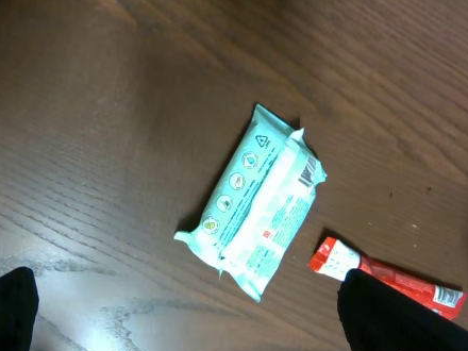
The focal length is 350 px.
Question: Gripper-to-small barcode seen at (446, 297) alignment offset, please. Answer in m.
Answer: 0.232 m right / 0.167 m down.

Question: Is the pale green packet seen at (240, 238) on the gripper's right or left side?
Answer: Right.

Question: How far forward until the jaws are level with the small barcode seen at (446, 297), in m?
Answer: 0.151 m.

